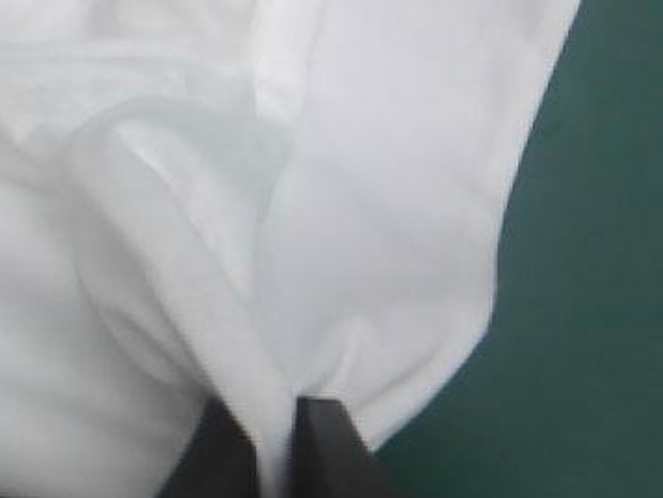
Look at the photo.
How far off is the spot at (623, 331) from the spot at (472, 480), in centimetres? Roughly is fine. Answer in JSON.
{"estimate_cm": 5}
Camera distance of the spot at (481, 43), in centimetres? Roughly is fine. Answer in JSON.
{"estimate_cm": 24}
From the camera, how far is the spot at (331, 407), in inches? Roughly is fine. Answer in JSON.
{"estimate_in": 5}
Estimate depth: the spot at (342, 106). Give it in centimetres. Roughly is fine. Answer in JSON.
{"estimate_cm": 22}
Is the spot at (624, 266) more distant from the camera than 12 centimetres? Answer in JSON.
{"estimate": true}
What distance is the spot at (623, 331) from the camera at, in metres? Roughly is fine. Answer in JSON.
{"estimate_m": 0.24}
